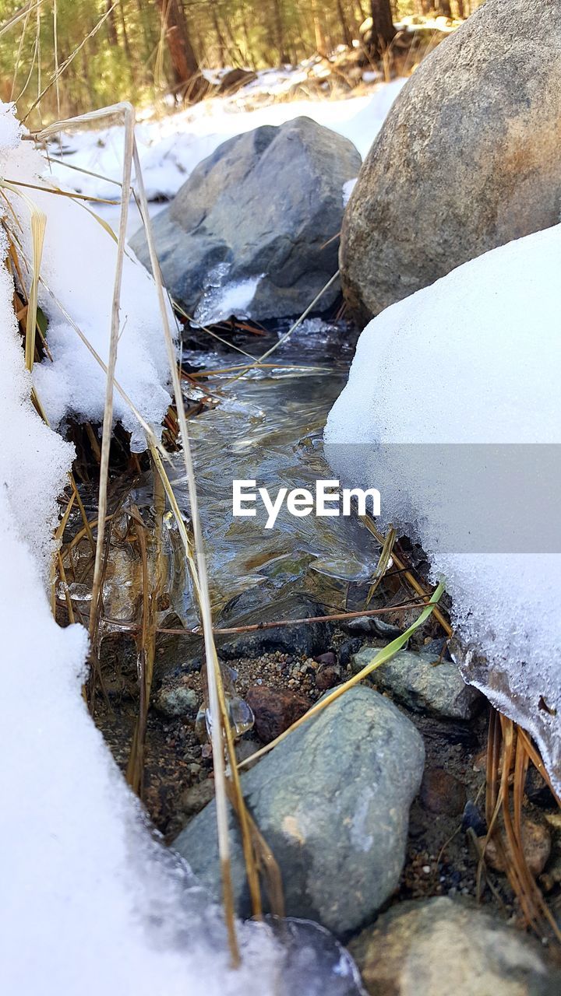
Prompt: Find the distance between the pebble at (274, 710) and the camera.
A: 0.431 m
B: 0.911 m
Response: B

Prompt: Order point (559, 464) and the yellow grass stalk at (205, 591) by distance to the camera: which is closest?
A: the yellow grass stalk at (205, 591)
B: point (559, 464)
Response: A

Prompt: Is distance camera to the gray rock at (327, 813) smaller than 0.3 m?
A: Yes
B: No
Response: B

Prompt: Let me know the depth of point (316, 639).
A: 1.034 m
B: 0.604 m
Response: A

